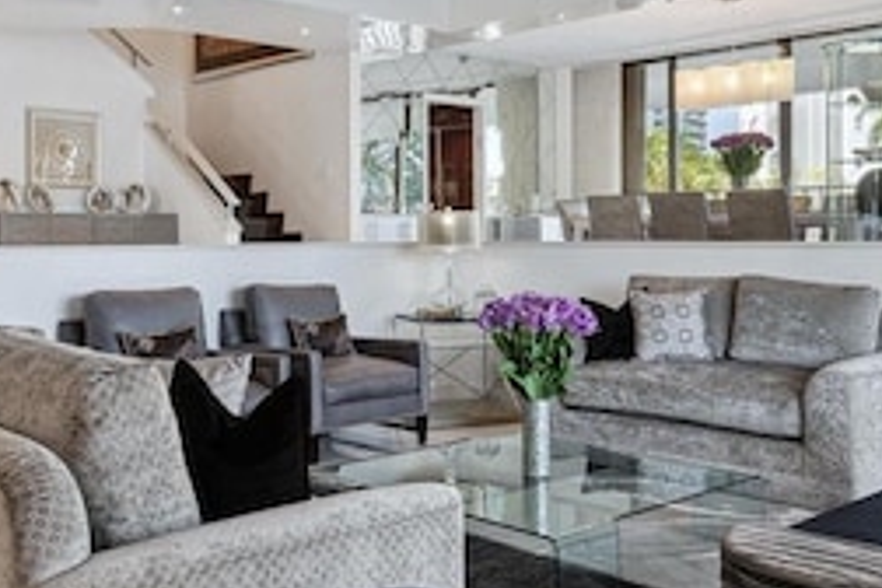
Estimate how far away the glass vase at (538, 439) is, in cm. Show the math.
Edges: (538, 398), (537, 480)
Real span ≈ 26.8 cm
Span in pixels = √((538 - 537)² + (480 - 398)²) = 82 px
Focal length ≈ 1060 px
Distance from the camera = focal length · real span / span in pixels = 1060 · 26.8 / 82 = 346.4 cm
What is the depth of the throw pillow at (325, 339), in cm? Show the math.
Edges: (289, 337), (352, 337)
Real span ≈ 35.9 cm
Span in pixels = 352 - 289 = 63 px
Distance from the camera = focal length · real span / span in pixels = 1060 · 35.9 / 63 = 604.0 cm
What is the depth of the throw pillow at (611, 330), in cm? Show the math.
Edges: (592, 298), (592, 362)
Real span ≈ 32.7 cm
Span in pixels = 362 - 298 = 64 px
Distance from the camera = focal length · real span / span in pixels = 1060 · 32.7 / 64 = 541.6 cm
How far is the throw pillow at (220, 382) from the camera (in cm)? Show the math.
Edges: (187, 358), (252, 357)
Real span ≈ 19.8 cm
Span in pixels = √((252 - 187)² + (358 - 357)²) = 65 px
Distance from the camera = focal length · real span / span in pixels = 1060 · 19.8 / 65 = 322.9 cm
